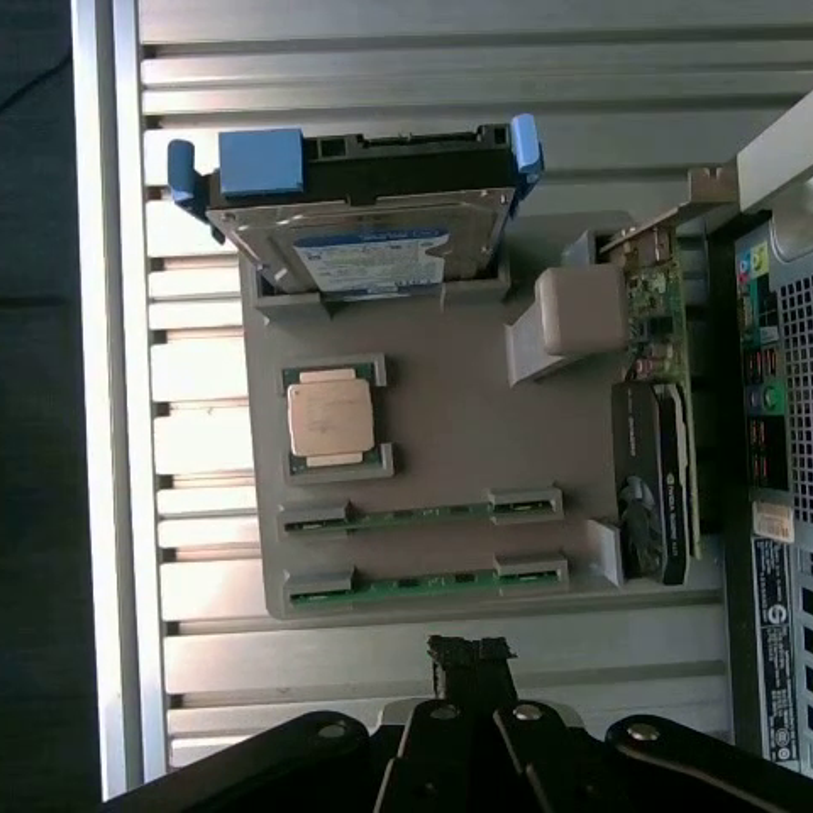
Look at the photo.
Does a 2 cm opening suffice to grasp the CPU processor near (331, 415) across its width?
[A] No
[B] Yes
[A]
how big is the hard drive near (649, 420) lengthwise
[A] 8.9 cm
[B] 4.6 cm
[A]
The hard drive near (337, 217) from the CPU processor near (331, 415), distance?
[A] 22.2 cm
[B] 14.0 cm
[B]
